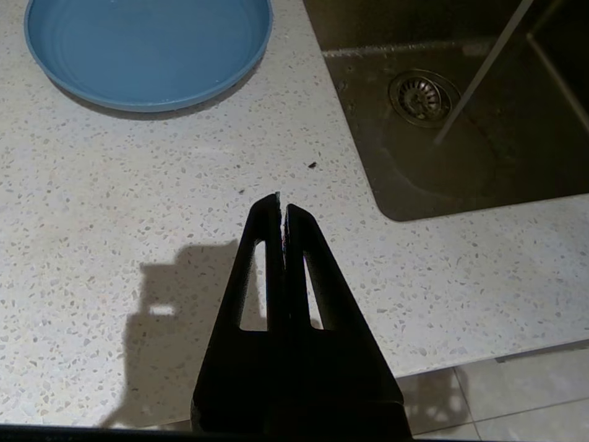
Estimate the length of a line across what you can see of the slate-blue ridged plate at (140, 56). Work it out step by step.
Physical span: about 17.4 cm
Edges: (33, 56), (261, 56)
Span in the image = 261 - 33 = 228 px
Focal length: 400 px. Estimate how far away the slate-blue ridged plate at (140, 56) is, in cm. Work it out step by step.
Depth = focal length * physical span / span in the image = 400 * 17.4 / 228 = 30.5 cm
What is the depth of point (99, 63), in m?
0.331
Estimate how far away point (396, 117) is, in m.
0.606
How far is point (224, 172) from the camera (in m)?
0.300
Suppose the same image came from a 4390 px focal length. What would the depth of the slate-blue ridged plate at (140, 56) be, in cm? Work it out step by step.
Depth = focal length * physical span / span in the image = 4390 * 17.4 / 228 = 335.0 cm
